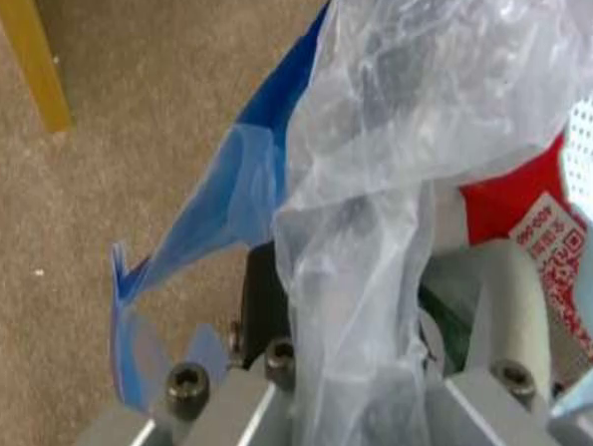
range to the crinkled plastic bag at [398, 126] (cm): 10.2
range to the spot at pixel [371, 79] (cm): 10.6
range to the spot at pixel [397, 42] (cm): 10.5
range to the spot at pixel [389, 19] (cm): 10.7
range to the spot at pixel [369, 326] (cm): 9.2
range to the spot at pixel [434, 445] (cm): 9.2
